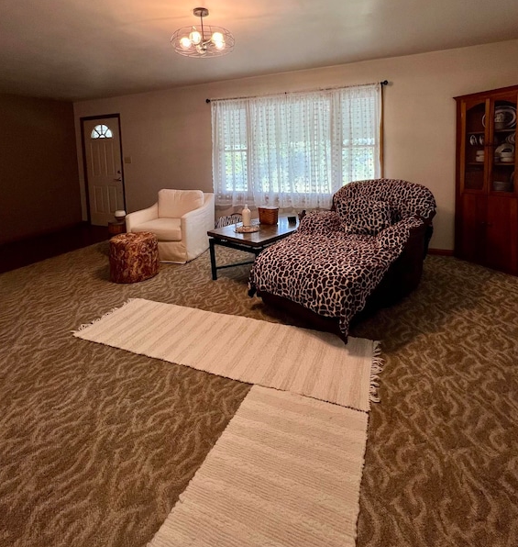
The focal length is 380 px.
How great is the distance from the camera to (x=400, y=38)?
11.7 feet

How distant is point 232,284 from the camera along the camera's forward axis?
12.1ft

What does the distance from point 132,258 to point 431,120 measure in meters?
3.60

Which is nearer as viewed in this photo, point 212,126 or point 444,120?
point 444,120

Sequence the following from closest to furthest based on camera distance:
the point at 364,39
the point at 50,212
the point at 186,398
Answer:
the point at 186,398 < the point at 364,39 < the point at 50,212

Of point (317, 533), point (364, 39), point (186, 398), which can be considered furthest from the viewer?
point (364, 39)

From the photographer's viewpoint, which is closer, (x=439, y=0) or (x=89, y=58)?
(x=439, y=0)

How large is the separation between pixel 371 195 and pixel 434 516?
2.74 m

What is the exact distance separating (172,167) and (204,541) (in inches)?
219

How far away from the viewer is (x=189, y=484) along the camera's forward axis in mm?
1488

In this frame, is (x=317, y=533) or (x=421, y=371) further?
(x=421, y=371)

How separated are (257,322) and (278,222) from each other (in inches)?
63.0

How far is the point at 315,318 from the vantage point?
2568 millimetres

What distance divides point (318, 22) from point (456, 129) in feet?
6.54

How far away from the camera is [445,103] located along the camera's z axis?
412 centimetres

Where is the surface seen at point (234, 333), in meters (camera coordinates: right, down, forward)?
(-0.17, 0.42, 2.69)

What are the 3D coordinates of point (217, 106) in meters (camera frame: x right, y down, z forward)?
(-0.59, -2.39, 5.38)

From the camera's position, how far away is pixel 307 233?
11.3 feet

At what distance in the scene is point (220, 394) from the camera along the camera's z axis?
203 centimetres

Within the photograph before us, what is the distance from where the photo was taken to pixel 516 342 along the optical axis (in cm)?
239

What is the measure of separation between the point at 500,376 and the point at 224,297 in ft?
6.95

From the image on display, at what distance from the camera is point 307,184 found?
16.4 ft

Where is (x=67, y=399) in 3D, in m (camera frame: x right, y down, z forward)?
(-0.99, 0.65, 2.03)
